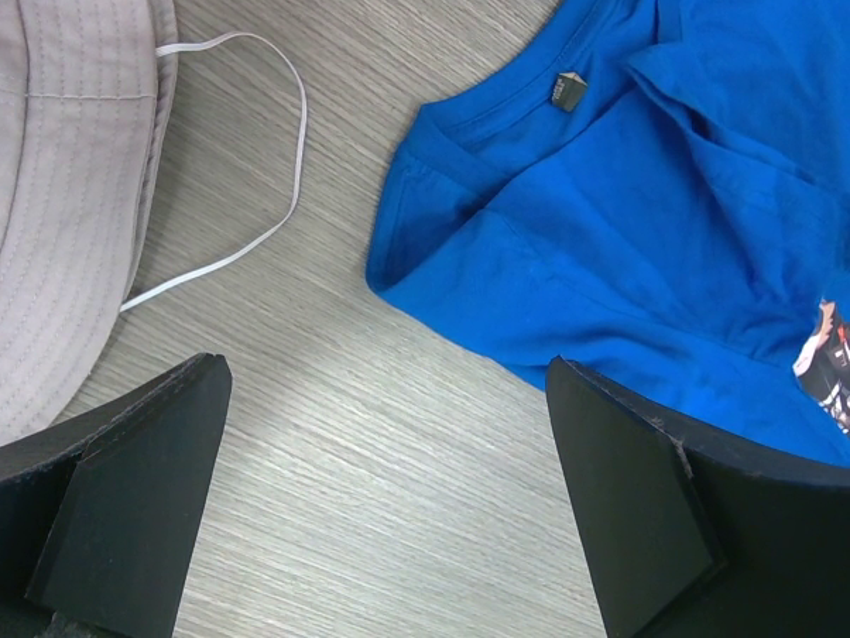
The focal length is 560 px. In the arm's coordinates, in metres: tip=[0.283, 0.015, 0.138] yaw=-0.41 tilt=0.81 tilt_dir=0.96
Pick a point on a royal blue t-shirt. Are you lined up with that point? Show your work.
Royal blue t-shirt: at (647, 235)
Where the gripper would land, going straight down: (335, 318)
Offset right in the image: about 0.164 m
Offset up in the image: about 0.041 m
Image right, in the arm's axes = (cos(yaw), sin(yaw)) = (cos(-0.41), sin(-0.41)) = (0.917, -0.399)
Image up, in the arm's axes = (-sin(yaw), cos(yaw)) = (0.399, 0.917)
Move = offset right * image right + offset up * image up = 0.164 * (0.917, -0.399) + 0.041 * (0.399, 0.917) = (0.167, -0.028) m
Target = tip + move = (0.283, 0.015) + (0.167, -0.028) = (0.450, -0.013) m
Distance to move = sqrt(0.167^2 + (-0.028)^2) = 0.169 m
Lined up (within 0.02 m)? 0.169 >= 0.02, so no
